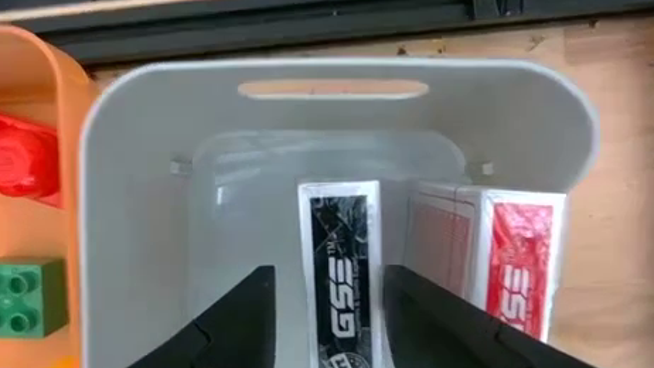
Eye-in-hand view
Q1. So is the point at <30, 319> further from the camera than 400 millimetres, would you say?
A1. Nope.

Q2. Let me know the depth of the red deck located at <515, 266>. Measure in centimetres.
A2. 11 centimetres.

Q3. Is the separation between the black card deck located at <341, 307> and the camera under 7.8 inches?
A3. Yep.

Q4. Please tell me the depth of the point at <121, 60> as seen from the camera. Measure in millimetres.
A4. 187 millimetres.

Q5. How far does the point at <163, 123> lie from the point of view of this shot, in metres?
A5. 0.16 metres.

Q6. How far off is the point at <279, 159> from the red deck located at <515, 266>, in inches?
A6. 5 inches.

